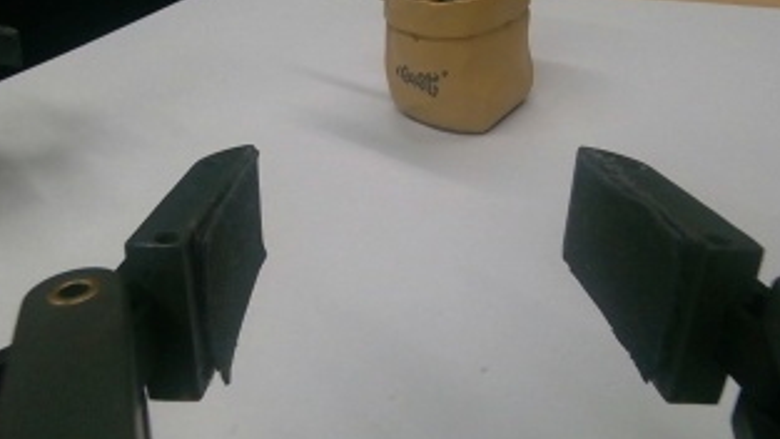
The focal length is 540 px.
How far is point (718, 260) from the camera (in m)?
0.067
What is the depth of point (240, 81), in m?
0.424
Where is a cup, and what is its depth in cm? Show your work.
Pixel: (459, 41)
Opposite edges: (386, 47), (526, 42)
Size in pixels = √((526 − 386)² + (47 − 42)²) = 140 px
Actual size ≈ 7.5 cm
Depth = focal length × actual size / size in pixels = 540 × 7.5 / 140 = 28.9 cm
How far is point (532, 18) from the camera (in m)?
0.412
